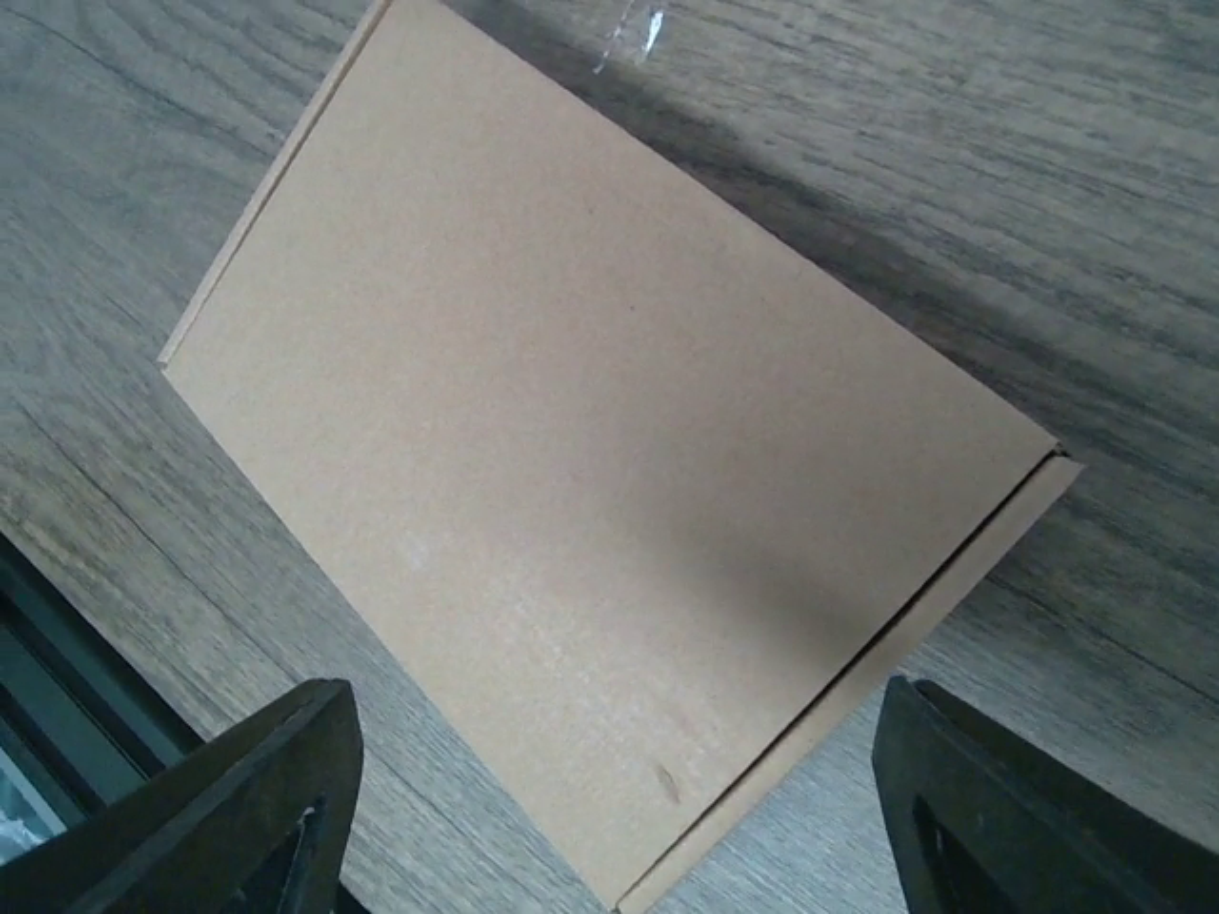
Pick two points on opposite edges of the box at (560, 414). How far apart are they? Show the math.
True size ~ 12.9 cm
Edges: (366, 618), (747, 219)
Size in pixels = sqrt((747 - 366)**2 + (618 - 219)**2) = 552 px
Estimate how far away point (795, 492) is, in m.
0.147
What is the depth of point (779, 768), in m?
0.146
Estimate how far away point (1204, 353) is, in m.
0.150
